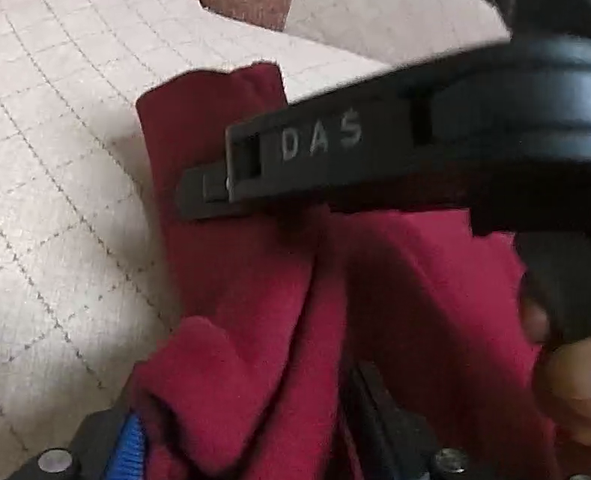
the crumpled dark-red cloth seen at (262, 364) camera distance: 10.2cm
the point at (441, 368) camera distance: 15.7cm
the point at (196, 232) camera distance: 14.6cm
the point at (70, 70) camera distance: 24.0cm
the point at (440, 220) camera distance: 23.1cm
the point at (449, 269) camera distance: 20.0cm
